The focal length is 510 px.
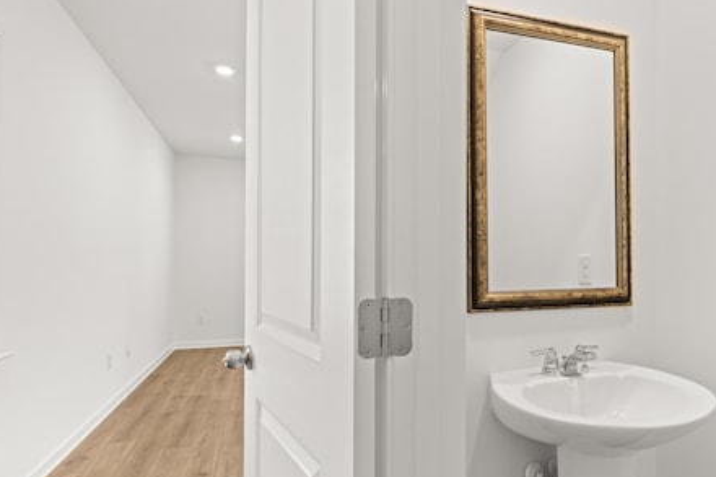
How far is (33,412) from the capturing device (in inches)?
104

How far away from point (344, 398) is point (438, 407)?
131mm

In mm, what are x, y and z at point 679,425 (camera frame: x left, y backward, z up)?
(-686, -996, -399)

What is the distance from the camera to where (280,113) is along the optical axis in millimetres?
1093

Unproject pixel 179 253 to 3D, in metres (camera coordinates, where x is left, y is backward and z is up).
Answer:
(2.23, -6.71, -0.21)

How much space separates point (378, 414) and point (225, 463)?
2.45 m

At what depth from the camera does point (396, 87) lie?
687mm

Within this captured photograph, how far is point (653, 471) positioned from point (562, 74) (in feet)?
4.31

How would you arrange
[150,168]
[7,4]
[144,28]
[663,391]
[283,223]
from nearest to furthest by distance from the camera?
[283,223] → [663,391] → [7,4] → [144,28] → [150,168]

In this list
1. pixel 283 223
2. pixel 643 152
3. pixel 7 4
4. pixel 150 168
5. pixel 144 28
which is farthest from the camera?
pixel 150 168

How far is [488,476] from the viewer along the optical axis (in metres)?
1.38

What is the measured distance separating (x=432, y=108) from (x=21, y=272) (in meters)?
2.56

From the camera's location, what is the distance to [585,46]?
5.10 ft

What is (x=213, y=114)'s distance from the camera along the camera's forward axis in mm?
4997

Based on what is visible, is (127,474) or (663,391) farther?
(127,474)

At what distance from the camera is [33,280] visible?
2713mm

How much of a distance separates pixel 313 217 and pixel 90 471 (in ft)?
8.65

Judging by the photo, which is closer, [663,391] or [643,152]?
[663,391]

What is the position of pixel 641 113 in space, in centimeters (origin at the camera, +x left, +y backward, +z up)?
(-93, -160, 41)

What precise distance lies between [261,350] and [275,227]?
0.98 feet

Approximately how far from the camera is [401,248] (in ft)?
2.23

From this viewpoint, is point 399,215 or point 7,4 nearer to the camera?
point 399,215

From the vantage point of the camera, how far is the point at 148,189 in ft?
17.2
